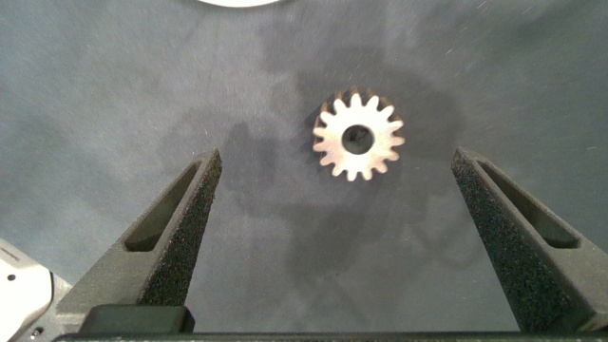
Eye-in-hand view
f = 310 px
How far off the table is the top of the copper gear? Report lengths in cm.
2.1

